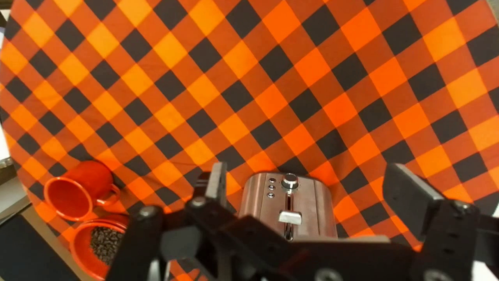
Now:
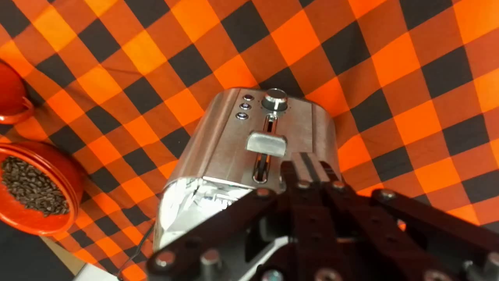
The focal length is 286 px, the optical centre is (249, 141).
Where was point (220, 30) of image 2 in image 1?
[250, 137]
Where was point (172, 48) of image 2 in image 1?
[218, 148]
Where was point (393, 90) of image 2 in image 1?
[366, 167]
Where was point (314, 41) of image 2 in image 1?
[310, 141]
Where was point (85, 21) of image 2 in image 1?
[160, 135]
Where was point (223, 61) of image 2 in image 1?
[252, 155]
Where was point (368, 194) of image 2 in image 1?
[362, 236]
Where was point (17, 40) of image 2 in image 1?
[112, 148]
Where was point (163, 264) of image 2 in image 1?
on the gripper
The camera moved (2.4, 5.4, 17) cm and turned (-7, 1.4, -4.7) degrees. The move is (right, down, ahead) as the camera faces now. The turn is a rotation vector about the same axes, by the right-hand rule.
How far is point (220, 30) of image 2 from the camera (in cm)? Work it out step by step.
Same point in image 1: (250, 137)
Lens distortion: small
With the camera's turn undone = (250, 137) rotated by (7, -1.4, 4.7) degrees = (245, 102)
Parallax in y = 102 − 30 = 72 px
Pixels from centre = 102 − 141 = -39 px
Depth = (focal length × move down − pixels from centre × move ahead) / parallax = (286 × 5.4 − (-39) × 17) / 72 = (1544.4 − (-663)) / 72 = 2207.4 / 72 = 30.7 cm
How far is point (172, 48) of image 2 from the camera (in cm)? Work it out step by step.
Same point in image 1: (218, 148)
Lens distortion: small
With the camera's turn undone = (218, 148) rotated by (7, -1.4, 4.7) degrees = (212, 110)
Parallax in y = 110 − 48 = 62 px
Pixels from centre = 110 − 141 = -31 px
Depth = (focal length × move down − pixels from centre × move ahead) / parallax = (286 × 5.4 − (-31) × 17) / 62 = (1544.4 − (-527)) / 62 = 2071.4 / 62 = 33.4 cm
